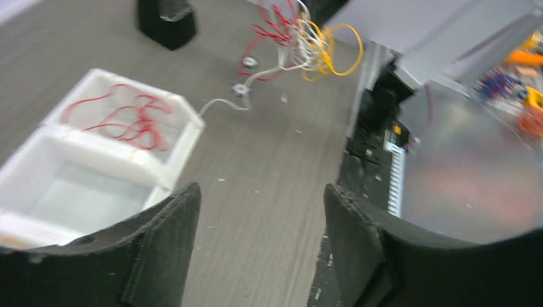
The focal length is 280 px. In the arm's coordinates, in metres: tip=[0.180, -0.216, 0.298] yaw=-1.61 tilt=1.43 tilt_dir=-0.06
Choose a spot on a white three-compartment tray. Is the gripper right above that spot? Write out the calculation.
White three-compartment tray: pixel (82, 179)
Where the gripper would land: (224, 273)
Offset right in the image ≈ -0.221 m
Offset up in the image ≈ 0.120 m
Image right, in the arm's axes = (cos(yaw), sin(yaw)) = (cos(-1.61), sin(-1.61)) = (-0.039, -0.999)
Image up, in the arm's axes = (-sin(yaw), cos(yaw)) = (0.999, -0.039)
Move = offset right × image right + offset up × image up = -0.221 × (-0.039, -0.999) + 0.120 × (0.999, -0.039) = (0.128, 0.216) m
New position = tip + move = (0.180, -0.216) + (0.128, 0.216) = (0.308, 0.000) m
Distance to move = √(0.128² + 0.216²) = 0.251 m
Lined up (within 0.02 m)? 0.251 ≥ 0.02, so no
